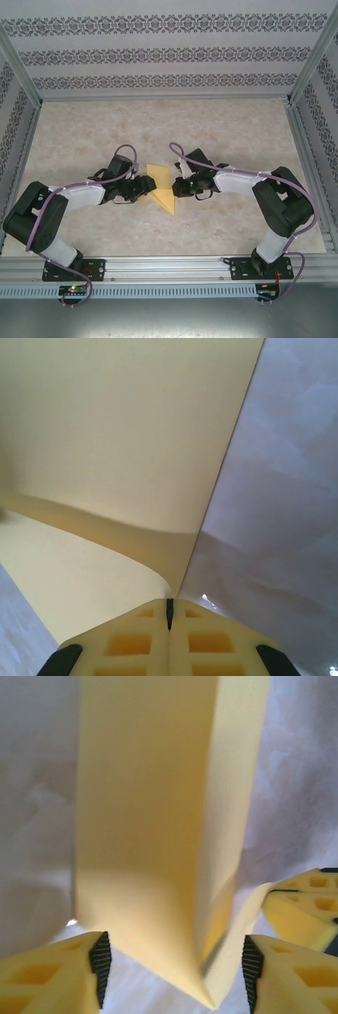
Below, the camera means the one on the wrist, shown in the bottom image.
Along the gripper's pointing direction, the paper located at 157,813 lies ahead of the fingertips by 4 cm.
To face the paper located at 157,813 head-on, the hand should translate 1 cm to the left and 3 cm up.
